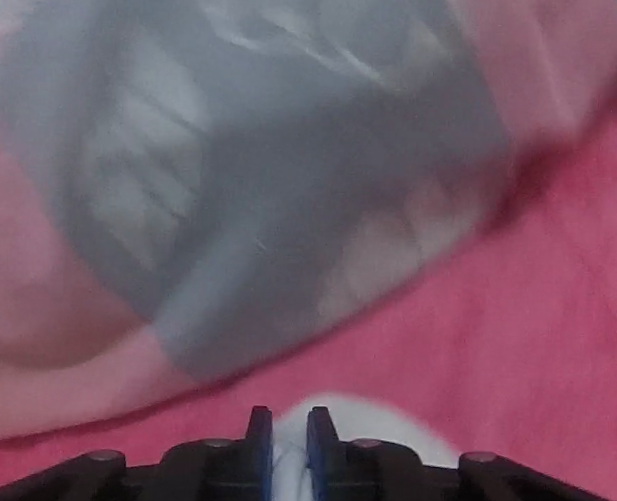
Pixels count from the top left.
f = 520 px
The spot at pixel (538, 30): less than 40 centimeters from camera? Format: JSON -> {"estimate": true}
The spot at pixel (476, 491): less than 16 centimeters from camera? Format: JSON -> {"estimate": true}
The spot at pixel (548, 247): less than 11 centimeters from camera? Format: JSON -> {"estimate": false}
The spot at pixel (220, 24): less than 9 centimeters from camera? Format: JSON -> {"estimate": false}
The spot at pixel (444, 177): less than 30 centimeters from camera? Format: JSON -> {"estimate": true}
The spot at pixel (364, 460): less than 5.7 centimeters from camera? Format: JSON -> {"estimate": false}
